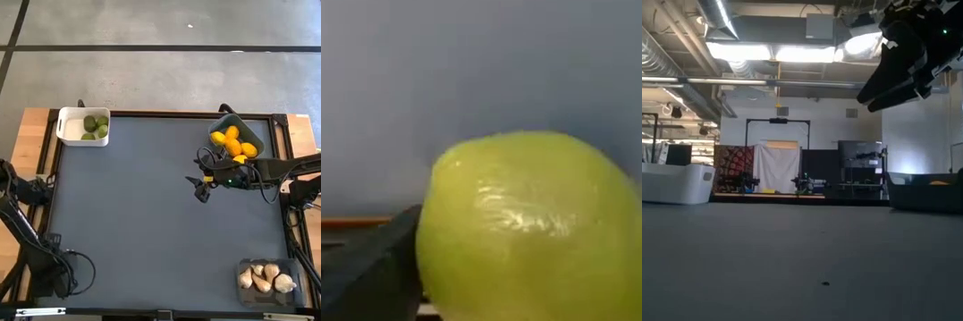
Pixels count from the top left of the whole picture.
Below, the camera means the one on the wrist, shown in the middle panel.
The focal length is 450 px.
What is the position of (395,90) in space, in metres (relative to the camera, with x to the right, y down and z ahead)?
(-0.019, -0.016, 0.103)

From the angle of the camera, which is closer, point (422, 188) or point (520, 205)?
point (520, 205)

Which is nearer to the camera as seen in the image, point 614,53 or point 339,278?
point 339,278

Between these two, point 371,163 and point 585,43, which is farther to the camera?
point 371,163

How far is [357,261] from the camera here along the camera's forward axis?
0.08 m

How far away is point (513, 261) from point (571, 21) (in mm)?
49

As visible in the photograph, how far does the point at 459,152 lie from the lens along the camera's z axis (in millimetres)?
95

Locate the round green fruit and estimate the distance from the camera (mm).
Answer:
(543,260), 82 mm

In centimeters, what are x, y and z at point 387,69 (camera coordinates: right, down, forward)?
(-2.0, -2.0, 9.9)

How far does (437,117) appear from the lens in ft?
0.36

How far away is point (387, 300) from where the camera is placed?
0.290 feet

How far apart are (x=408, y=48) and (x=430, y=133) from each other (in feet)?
0.08

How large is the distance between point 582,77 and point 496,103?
21mm

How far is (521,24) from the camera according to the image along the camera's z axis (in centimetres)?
9.0

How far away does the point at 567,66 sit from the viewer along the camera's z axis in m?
0.10

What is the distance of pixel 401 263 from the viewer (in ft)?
0.31

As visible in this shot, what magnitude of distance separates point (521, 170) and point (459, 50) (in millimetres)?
29

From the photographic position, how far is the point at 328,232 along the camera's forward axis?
0.447 feet
